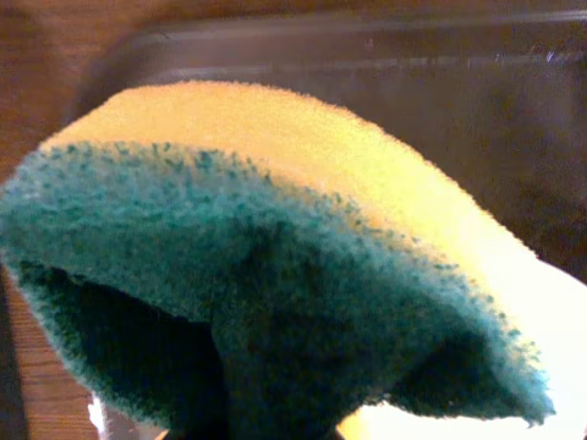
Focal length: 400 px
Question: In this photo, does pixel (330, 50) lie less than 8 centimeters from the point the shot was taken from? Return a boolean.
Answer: false

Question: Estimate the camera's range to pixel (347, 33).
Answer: approx. 15.6 centimeters

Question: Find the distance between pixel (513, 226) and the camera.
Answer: approx. 17.3 centimeters

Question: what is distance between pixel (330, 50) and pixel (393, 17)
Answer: approx. 2.7 centimeters

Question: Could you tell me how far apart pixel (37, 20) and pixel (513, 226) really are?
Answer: approx. 21.6 centimeters

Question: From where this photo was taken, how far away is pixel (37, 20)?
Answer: approx. 15.6 centimeters

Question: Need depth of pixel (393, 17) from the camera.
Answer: approx. 15.7 centimeters

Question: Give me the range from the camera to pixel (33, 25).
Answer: approx. 15.6 centimeters

